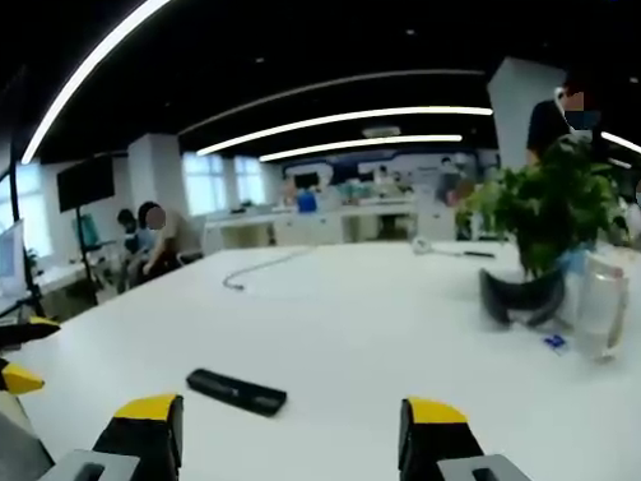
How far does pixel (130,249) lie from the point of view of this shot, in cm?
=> About 237 cm.
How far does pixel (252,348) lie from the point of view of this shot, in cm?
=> About 41 cm.
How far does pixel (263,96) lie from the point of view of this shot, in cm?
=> About 349 cm.
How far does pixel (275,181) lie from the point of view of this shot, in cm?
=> About 539 cm.
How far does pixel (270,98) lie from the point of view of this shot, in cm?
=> About 356 cm.
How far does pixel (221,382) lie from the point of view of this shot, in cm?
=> About 31 cm.
